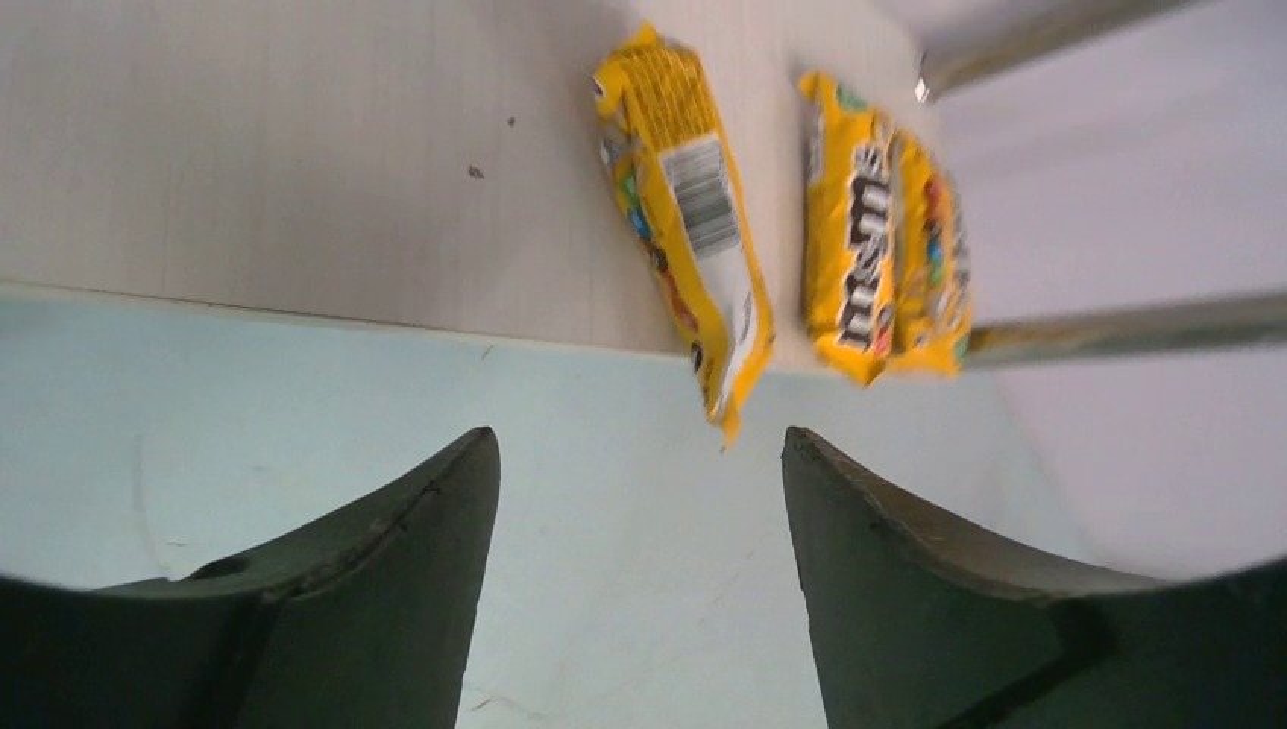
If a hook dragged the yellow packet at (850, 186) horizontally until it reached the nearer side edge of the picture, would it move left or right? right
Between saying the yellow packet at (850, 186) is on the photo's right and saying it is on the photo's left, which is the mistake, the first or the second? the second
